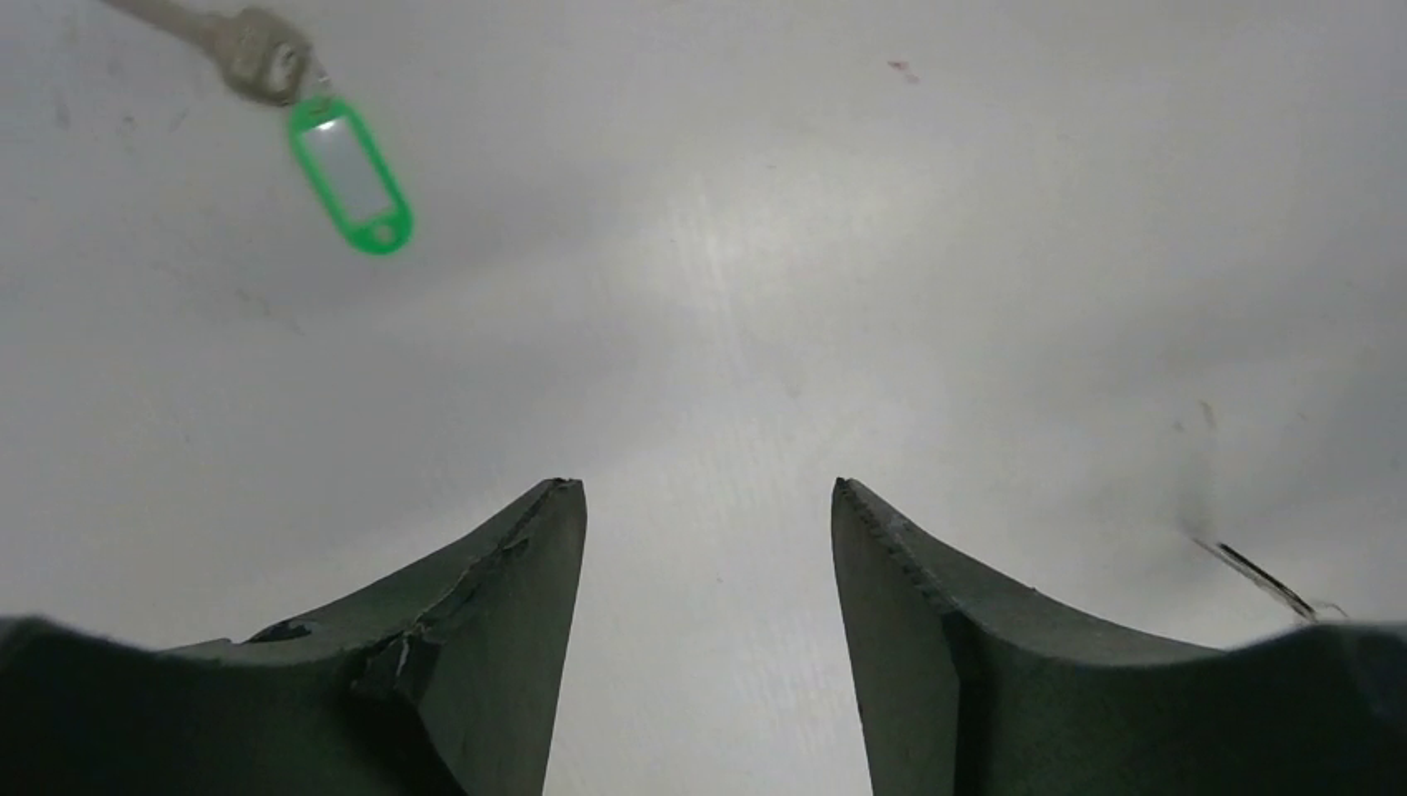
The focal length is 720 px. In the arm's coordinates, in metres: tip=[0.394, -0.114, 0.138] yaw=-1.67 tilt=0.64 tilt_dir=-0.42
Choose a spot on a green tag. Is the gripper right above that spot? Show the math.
Green tag: pixel (334, 148)
Where the gripper would land: (635, 370)
Offset right in the picture ≈ -0.091 m
Offset up in the picture ≈ 0.074 m
Picture right, in the arm's axes = (cos(yaw), sin(yaw)) = (cos(-1.67), sin(-1.67)) = (-0.099, -0.995)
Picture up, in the arm's axes = (-sin(yaw), cos(yaw)) = (0.995, -0.099)
Move = offset right × picture right + offset up × picture up = -0.091 × (-0.099, -0.995) + 0.074 × (0.995, -0.099) = (0.083, 0.083) m
New position = tip + move = (0.394, -0.114) + (0.083, 0.083) = (0.477, -0.031) m
Distance to move = √(0.083² + 0.083²) = 0.117 m
Lined up (within 0.02 m)? 0.117 ≥ 0.02, so no
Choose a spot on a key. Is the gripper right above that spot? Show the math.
Key: pixel (251, 42)
Where the gripper would land: (635, 370)
Offset right in the picture ≈ -0.110 m
Offset up in the picture ≈ 0.104 m
Picture right, in the arm's axes = (cos(yaw), sin(yaw)) = (cos(-1.67), sin(-1.67)) = (-0.099, -0.995)
Picture up, in the arm's axes = (-sin(yaw), cos(yaw)) = (0.995, -0.099)
Move = offset right × picture right + offset up × picture up = -0.110 × (-0.099, -0.995) + 0.104 × (0.995, -0.099) = (0.114, 0.099) m
New position = tip + move = (0.394, -0.114) + (0.114, 0.099) = (0.508, -0.015) m
Distance to move = √(0.114² + 0.099²) = 0.151 m
Lined up (within 0.02 m)? 0.151 ≥ 0.02, so no
